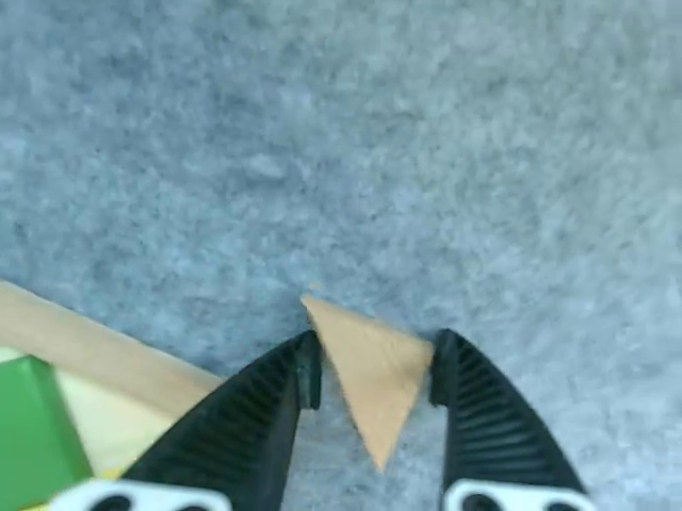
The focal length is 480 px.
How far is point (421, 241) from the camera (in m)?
0.12
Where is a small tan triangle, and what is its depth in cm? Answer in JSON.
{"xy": [371, 389], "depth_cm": 11.2}
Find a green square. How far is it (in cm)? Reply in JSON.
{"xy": [29, 439], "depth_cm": 11.3}
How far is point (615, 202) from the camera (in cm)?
11.6
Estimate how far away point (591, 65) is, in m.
0.11
